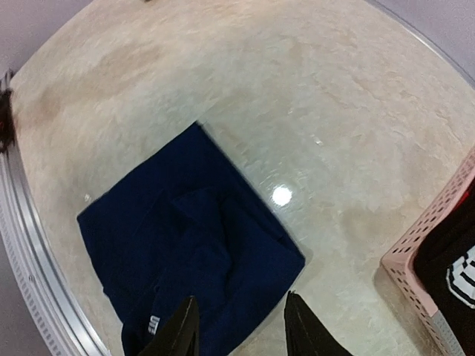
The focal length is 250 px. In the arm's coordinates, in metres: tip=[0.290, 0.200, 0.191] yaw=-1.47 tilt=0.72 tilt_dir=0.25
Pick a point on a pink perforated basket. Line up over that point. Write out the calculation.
Pink perforated basket: pixel (398, 259)
Where the gripper would land: (262, 270)
Error right in the image: about 0.136 m
Error up in the image: about 0.000 m
Image right, in the arm's axes = (cos(yaw), sin(yaw)) = (cos(-1.47), sin(-1.47)) = (0.101, -0.995)
Image up, in the arm's axes = (-sin(yaw), cos(yaw)) = (0.995, 0.101)
Move = error right * image right + error up * image up = 0.136 * (0.101, -0.995) + 0.000 * (0.995, 0.101) = (0.014, -0.135) m
Target = tip + move = (0.290, 0.200) + (0.014, -0.135) = (0.304, 0.065) m
Length of the move = sqrt(0.014^2 + (-0.135)^2) = 0.136 m
Lined up before the move (within 0.02 m)? 0.136 >= 0.02, so no
